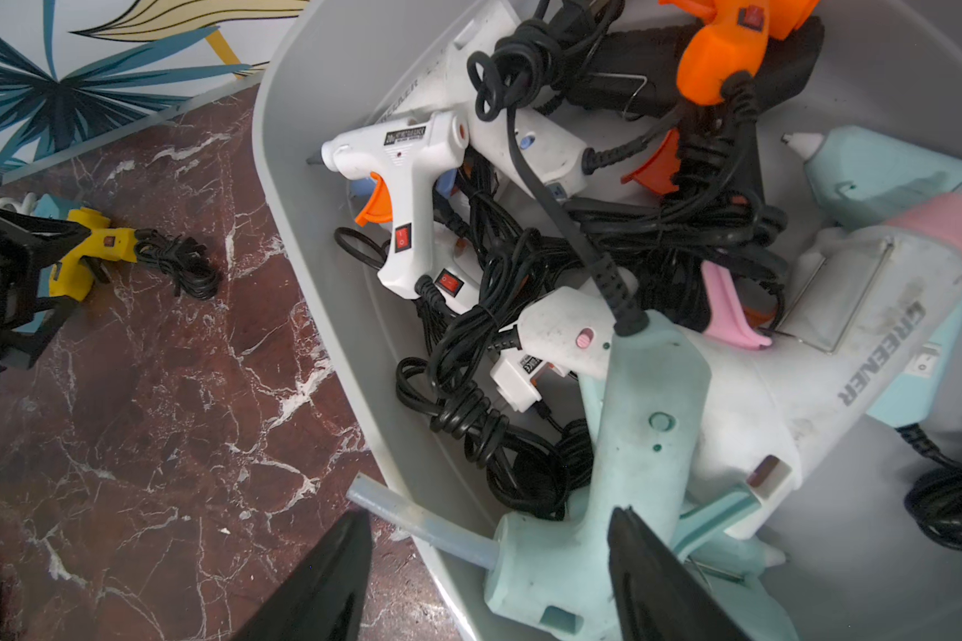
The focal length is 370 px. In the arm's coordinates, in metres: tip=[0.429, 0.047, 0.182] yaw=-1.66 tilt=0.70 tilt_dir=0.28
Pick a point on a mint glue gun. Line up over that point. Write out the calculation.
Mint glue gun: at (625, 451)
Spot straight below the gripper: (553, 452)
Offset right in the picture ≈ 0.036 m
Offset up in the picture ≈ 0.011 m
Picture right, in the arm's axes = (cos(yaw), sin(yaw)) = (cos(-1.66), sin(-1.66)) = (-0.089, -0.996)
Picture up, in the arm's axes = (-sin(yaw), cos(yaw)) = (0.996, -0.089)
Move = offset right * picture right + offset up * picture up = 0.036 * (-0.089, -0.996) + 0.011 * (0.996, -0.089) = (0.008, -0.037) m
Goal = tip + move = (0.429, 0.047) + (0.008, -0.037) = (0.437, 0.010) m
Length of the move = sqrt(0.008^2 + (-0.037)^2) = 0.038 m
Lined up before moving (within 0.02 m)? 0.038 >= 0.02, so no
